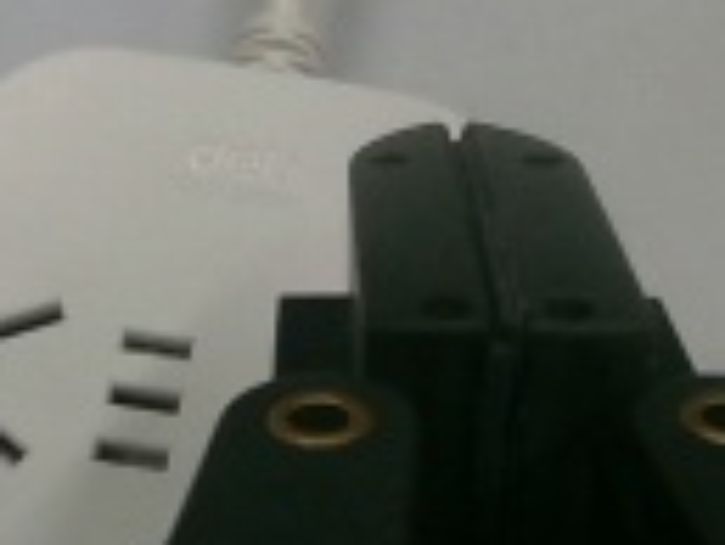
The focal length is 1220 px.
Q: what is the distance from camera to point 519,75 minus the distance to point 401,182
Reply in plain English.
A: Along the optical axis, point 519,75 lies beyond point 401,182 by 9.7 centimetres.
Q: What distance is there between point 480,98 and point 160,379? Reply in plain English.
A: Taking depth into account, point 480,98 and point 160,379 are 8.5 centimetres apart.
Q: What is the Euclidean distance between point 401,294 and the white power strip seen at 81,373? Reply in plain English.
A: Measured point to point, point 401,294 and the white power strip seen at 81,373 are 5.8 centimetres apart.
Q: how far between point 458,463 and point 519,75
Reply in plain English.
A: The real-world distance between point 458,463 and point 519,75 is approximately 12.5 centimetres.
